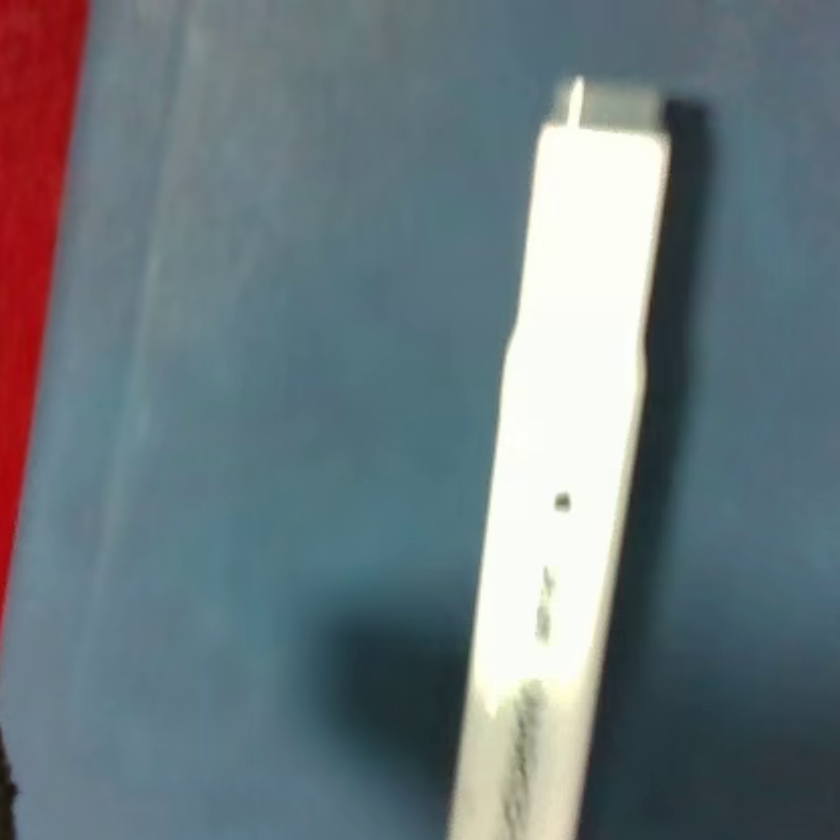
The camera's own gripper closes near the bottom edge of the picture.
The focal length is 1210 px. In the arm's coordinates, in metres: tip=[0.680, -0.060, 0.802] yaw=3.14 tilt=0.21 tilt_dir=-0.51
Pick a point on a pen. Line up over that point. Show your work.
Pen: pixel (570, 526)
Going straight down, the gripper lands at: (508, 671)
Error right in the image ≈ 0.008 m
Error up in the image ≈ 0.019 m
Image right, in the arm's axes = (cos(yaw), sin(yaw)) = (cos(3.14), sin(3.14)) = (-1.000, 0.002)
Image up, in the arm's axes = (-sin(yaw), cos(yaw)) = (-0.002, -1.000)
Move = error right × image right + error up × image up = 0.008 × (-1.000, 0.002) + 0.019 × (-0.002, -1.000) = (-0.008, -0.019) m
New position = tip + move = (0.680, -0.060) + (-0.008, -0.019) = (0.672, -0.079) m
Distance to move = √((-0.008)² + (-0.019)²) = 0.021 m
Lined up to begin with (within 0.02 m)? 0.021 ≥ 0.02, so no
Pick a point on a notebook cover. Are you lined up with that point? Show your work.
Notebook cover: pixel (271, 404)
Going straight down, the gripper lands at: (508, 671)
Error right in the image ≈ -0.032 m
Error up in the image ≈ 0.029 m
Image right, in the arm's axes = (cos(yaw), sin(yaw)) = (cos(3.14), sin(3.14)) = (-1.000, 0.002)
Image up, in the arm's axes = (-sin(yaw), cos(yaw)) = (-0.002, -1.000)
Move = error right × image right + error up × image up = -0.032 × (-1.000, 0.002) + 0.029 × (-0.002, -1.000) = (0.032, -0.029) m
New position = tip + move = (0.680, -0.060) + (0.032, -0.029) = (0.712, -0.089) m
Distance to move = √(0.032² + (-0.029)²) = 0.043 m
Lined up (within 0.02 m)? 0.043 ≥ 0.02, so no
